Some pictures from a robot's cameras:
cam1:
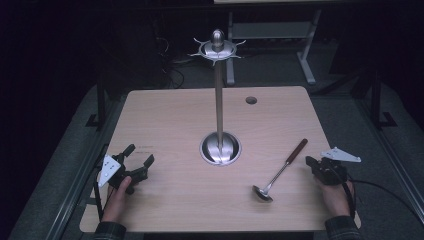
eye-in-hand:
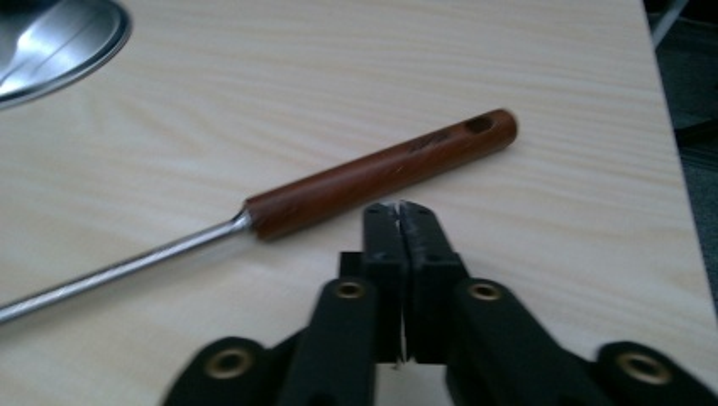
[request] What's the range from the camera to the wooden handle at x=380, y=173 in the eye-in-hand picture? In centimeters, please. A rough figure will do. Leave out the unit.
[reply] 15
